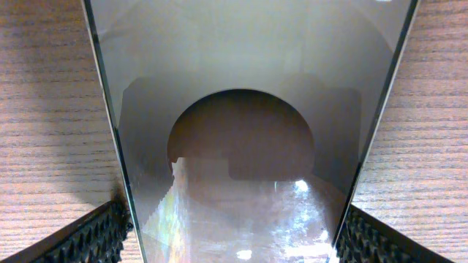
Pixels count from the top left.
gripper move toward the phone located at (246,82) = right by 0.4 centimetres, up by 5.5 centimetres, back by 0.3 centimetres
